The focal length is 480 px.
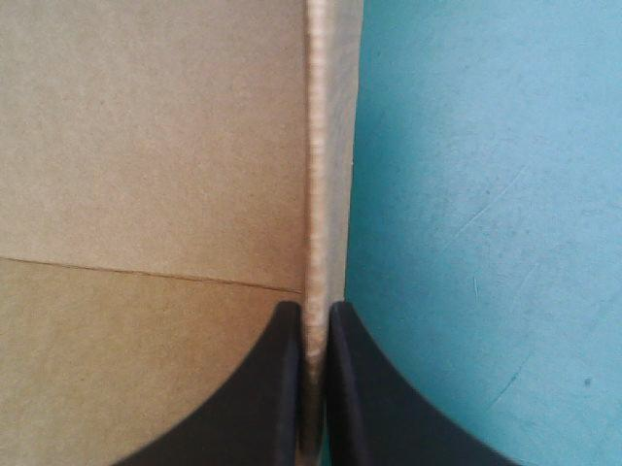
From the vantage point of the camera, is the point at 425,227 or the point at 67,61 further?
the point at 425,227

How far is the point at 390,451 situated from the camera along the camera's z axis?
6.2cm

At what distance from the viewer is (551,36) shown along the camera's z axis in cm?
29.0

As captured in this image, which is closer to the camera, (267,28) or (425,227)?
(267,28)

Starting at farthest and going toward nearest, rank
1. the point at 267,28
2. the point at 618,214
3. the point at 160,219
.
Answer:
the point at 618,214
the point at 160,219
the point at 267,28

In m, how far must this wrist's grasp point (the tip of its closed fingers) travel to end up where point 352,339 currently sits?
0.026

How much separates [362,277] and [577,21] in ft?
0.654

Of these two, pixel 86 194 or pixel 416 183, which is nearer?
pixel 86 194

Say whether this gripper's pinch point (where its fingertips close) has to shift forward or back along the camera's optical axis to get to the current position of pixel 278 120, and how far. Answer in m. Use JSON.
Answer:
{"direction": "forward", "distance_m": 0.054}

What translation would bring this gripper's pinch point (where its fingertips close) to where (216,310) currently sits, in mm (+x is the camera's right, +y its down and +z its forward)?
(-39, 8, 70)

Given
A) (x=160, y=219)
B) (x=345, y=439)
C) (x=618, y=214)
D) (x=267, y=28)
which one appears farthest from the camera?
(x=618, y=214)

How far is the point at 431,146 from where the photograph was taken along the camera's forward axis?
300 mm

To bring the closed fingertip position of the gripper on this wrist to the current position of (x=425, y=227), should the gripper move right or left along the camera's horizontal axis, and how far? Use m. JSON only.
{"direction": "right", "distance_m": 0.070}

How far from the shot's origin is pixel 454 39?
0.304 m

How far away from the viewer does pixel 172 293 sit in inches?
7.87

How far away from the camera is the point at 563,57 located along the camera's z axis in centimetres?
28.8

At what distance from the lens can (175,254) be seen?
0.202 metres

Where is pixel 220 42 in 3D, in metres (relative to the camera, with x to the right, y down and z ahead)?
(-0.031, -0.059, 0.169)

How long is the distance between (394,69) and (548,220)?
5.19 inches

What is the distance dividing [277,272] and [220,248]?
0.084ft

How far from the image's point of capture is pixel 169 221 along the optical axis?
197 mm

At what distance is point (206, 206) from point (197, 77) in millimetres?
50

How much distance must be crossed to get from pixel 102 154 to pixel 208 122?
0.151 feet

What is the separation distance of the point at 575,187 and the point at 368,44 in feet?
0.506

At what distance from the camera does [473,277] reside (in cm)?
28.6

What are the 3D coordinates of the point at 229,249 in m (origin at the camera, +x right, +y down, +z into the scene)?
(-0.033, 0.016, 0.198)

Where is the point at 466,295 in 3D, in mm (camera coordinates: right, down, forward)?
(93, 51, 286)
